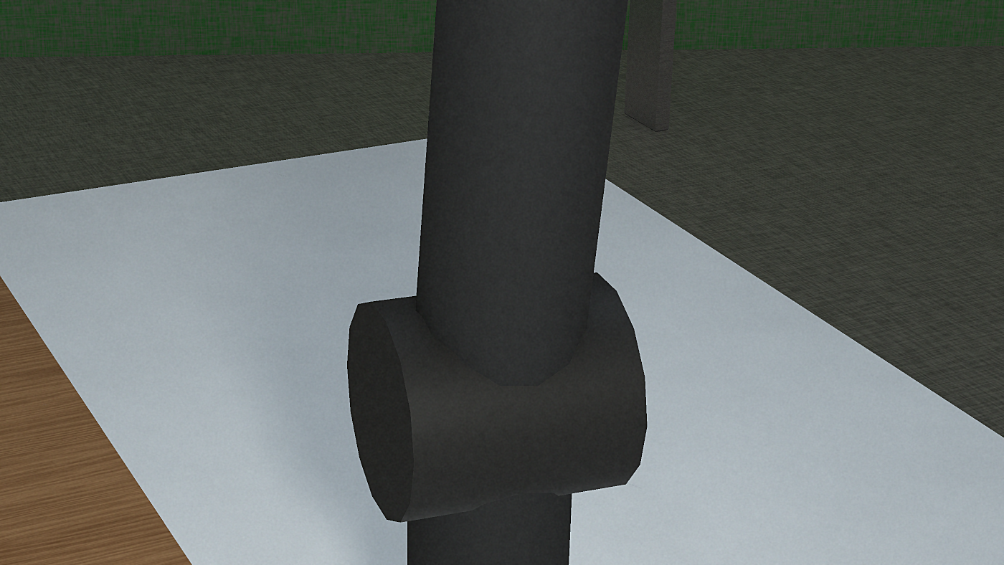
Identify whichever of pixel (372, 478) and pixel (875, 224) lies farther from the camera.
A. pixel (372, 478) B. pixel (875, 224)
B
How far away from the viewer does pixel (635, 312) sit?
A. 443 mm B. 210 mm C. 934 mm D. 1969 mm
C
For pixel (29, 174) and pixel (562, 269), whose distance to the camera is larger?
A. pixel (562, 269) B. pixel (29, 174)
B
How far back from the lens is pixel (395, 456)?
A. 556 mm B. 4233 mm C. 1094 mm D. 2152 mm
A
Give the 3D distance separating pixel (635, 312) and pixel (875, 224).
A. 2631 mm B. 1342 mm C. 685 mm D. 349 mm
A
